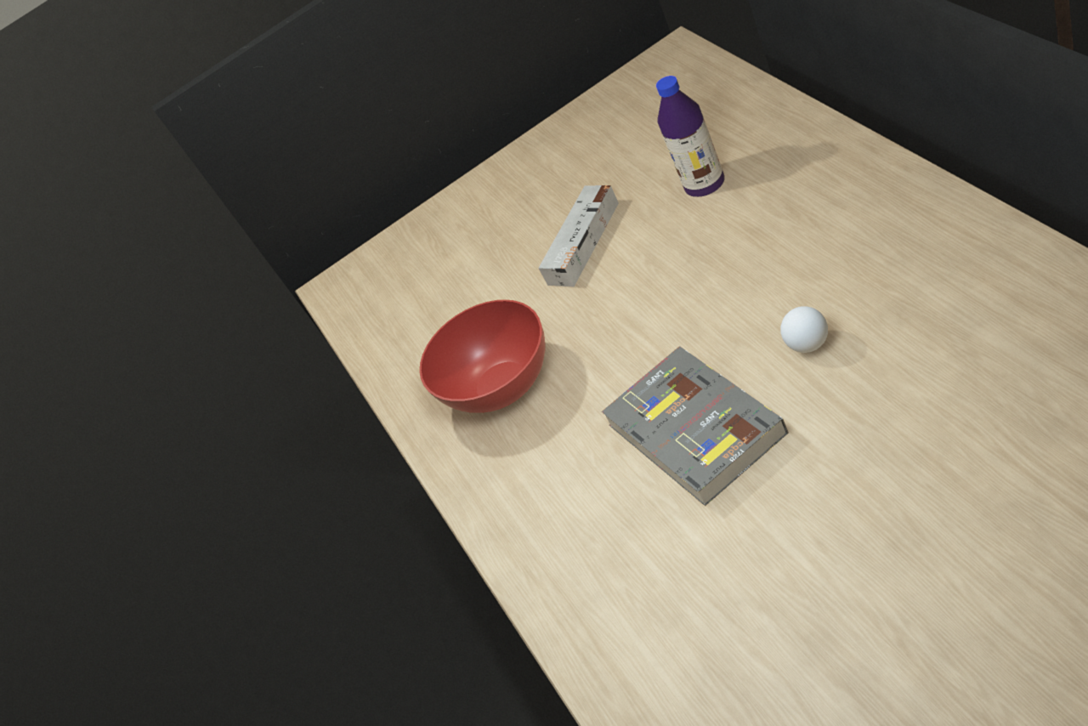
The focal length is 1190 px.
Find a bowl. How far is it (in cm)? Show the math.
Position in the image: (484, 356)
Opposite edges: (421, 379), (544, 338)
Apparent size = √((544 - 421)² + (379 - 338)²) = 130 px
Real size ≈ 17.7 cm
Depth = focal length · real size / apparent size = 1190 · 17.7 / 130 = 162.0 cm
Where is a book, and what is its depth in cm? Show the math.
Position in the image: (694, 424)
Opposite edges: (657, 466), (729, 381)
Apparent size = √((729 - 657)² + (466 - 381)²) = 111 px
Real size ≈ 14.1 cm
Depth = focal length · real size / apparent size = 1190 · 14.1 / 111 = 151.2 cm
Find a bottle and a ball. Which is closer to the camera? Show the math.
Bottle: at (688, 140), depth ≈ 167.3 cm
Ball: at (804, 329), depth ≈ 143.0 cm
Depths: 143.0 < 167.3
Closer to the camera: ball
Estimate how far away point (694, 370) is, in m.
1.483
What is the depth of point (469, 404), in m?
1.545
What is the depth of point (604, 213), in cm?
177.5
